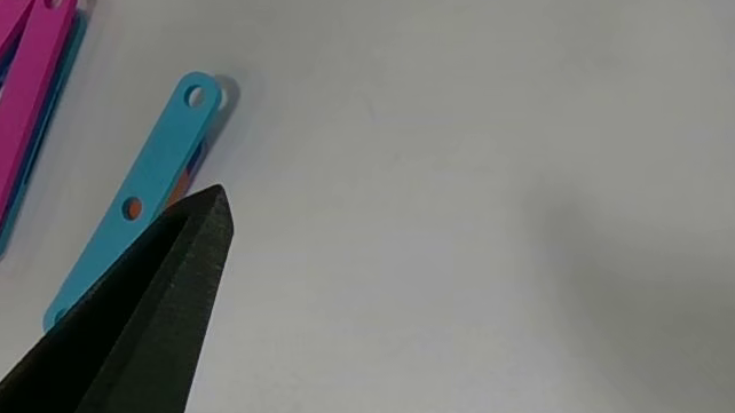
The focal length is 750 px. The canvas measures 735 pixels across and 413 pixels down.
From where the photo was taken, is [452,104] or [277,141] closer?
[452,104]

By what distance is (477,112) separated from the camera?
266 mm

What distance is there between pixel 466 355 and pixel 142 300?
0.544 ft

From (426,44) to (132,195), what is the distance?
0.420ft

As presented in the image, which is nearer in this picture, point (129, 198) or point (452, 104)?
point (452, 104)

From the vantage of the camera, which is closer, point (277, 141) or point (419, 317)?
point (419, 317)

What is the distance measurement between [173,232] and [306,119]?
0.18 metres

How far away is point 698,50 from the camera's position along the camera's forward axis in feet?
0.79

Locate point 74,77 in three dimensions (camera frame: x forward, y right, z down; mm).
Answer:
(342, -125, -56)

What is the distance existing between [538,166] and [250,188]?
4.41 inches

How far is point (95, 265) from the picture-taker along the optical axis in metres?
0.30

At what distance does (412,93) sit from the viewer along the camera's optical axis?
27.8cm

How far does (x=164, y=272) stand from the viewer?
0.337ft

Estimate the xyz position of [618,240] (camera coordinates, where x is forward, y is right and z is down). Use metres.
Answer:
(0.237, 0.083, 0.011)

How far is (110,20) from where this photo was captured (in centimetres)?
34.2

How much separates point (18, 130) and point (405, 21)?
0.560ft

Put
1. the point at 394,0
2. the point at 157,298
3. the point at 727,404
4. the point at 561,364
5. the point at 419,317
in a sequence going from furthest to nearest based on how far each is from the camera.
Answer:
the point at 394,0 → the point at 419,317 → the point at 561,364 → the point at 727,404 → the point at 157,298

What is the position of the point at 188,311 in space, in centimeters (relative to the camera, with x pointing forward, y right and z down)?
(10.8, -2.5, 1.5)

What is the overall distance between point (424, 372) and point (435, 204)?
5.9 centimetres

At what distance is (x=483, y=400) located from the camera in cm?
24.2

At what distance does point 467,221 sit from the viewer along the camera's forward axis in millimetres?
258

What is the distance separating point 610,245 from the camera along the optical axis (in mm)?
238

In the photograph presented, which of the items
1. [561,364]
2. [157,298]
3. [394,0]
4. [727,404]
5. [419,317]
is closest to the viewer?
[157,298]
